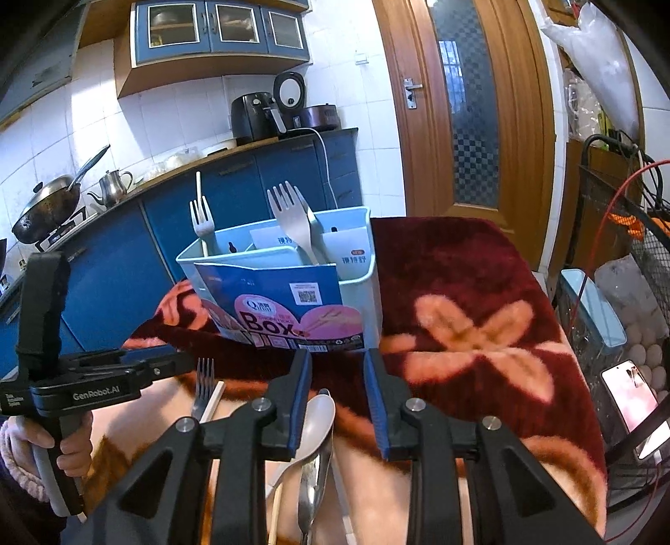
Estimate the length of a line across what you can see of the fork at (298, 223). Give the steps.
Actual size ≈ 2.4 cm
Edge pixels: (284, 231), (308, 219)
Apparent size = sqrt((308 - 284)^2 + (231 - 219)^2) = 27 px
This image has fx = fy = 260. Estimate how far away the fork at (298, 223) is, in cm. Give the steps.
Distance = focal length * actual size / apparent size = 260 * 2.4 / 27 = 23.1 cm
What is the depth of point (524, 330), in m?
0.217
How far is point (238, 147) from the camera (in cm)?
77.4
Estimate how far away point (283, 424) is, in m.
0.072
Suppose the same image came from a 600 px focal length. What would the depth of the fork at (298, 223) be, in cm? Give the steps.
Distance = focal length * actual size / apparent size = 600 * 2.4 / 27 = 53.3 cm
